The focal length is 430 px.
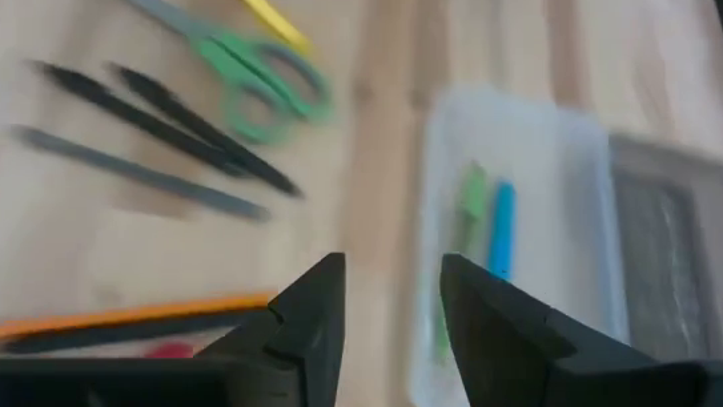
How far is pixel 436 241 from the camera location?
0.959 ft

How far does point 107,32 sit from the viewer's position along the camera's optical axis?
0.278m

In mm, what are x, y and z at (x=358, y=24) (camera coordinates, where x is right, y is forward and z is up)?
(-2, 337, 141)

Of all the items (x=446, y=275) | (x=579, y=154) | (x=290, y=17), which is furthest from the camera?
(x=579, y=154)

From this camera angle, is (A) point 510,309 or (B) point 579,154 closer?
(A) point 510,309

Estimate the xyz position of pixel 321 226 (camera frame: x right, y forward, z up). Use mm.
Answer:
(-25, 276, -15)

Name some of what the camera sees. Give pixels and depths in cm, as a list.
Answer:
- green pen (470,200): 30.3 cm
- blue pen (501,225): 29.5 cm

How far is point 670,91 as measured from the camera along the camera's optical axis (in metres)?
0.413

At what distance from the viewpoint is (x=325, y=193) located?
284mm

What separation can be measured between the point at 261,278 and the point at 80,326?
0.095m

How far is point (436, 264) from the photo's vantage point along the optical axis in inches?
11.32

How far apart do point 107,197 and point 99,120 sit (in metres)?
0.051

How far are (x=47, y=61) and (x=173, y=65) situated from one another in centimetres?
7.4

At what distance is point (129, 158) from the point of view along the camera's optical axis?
0.257 metres

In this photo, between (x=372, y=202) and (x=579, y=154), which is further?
(x=579, y=154)

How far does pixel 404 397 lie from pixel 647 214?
0.244 metres

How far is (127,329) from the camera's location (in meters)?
0.223

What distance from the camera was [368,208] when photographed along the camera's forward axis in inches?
11.36
